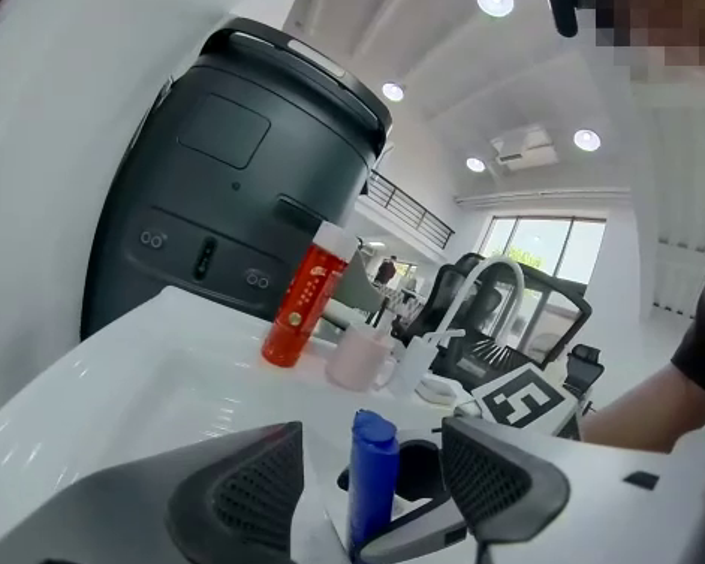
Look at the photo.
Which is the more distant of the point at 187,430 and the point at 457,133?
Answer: the point at 457,133
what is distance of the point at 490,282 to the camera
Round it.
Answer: 82 centimeters
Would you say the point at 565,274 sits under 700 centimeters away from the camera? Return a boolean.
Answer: true
